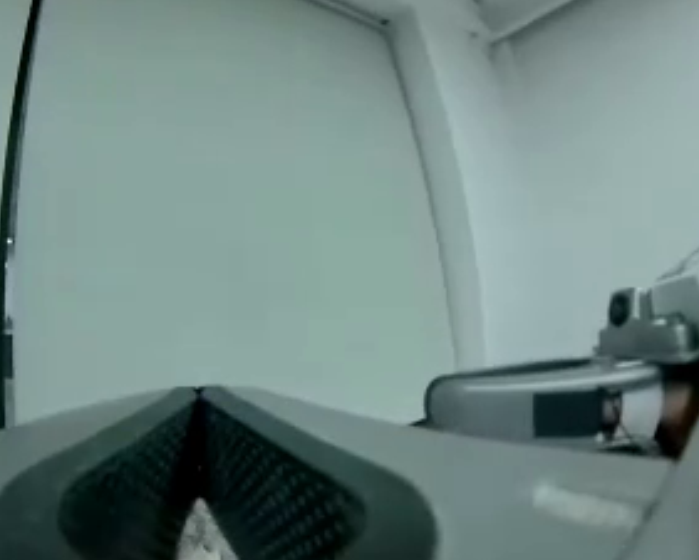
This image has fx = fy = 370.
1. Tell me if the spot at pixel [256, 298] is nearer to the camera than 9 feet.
Yes.
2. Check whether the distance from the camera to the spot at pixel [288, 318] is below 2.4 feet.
No.
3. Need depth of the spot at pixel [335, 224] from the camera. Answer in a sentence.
The camera is 4.8 feet from the spot at pixel [335, 224].
